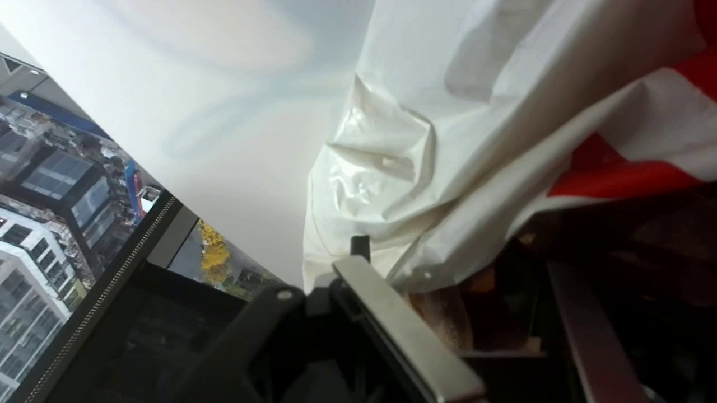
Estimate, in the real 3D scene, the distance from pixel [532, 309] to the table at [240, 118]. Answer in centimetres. Roughly 15.6 cm.
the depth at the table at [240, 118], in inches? It's about 8.1 in away.
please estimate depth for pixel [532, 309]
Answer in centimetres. I'd say 13.5 cm.
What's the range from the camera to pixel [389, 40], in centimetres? Roughly 14.2 cm.
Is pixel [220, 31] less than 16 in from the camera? Yes
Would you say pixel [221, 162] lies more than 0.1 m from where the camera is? Yes
